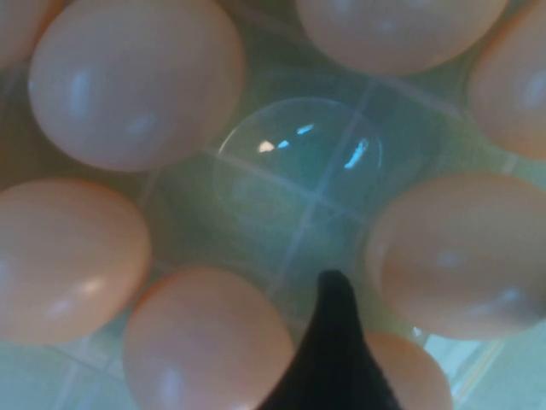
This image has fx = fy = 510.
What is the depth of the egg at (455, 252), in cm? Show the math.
Real span ~ 4.2 cm
Edges: (455, 175), (455, 337)
Span in pixels = 337 - 175 = 162 px
Distance = focal length * real span / span in pixels = 510 * 4.2 / 162 = 13.2 cm
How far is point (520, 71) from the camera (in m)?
0.12
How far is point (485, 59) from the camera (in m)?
0.13
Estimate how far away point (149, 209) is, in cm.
16.6
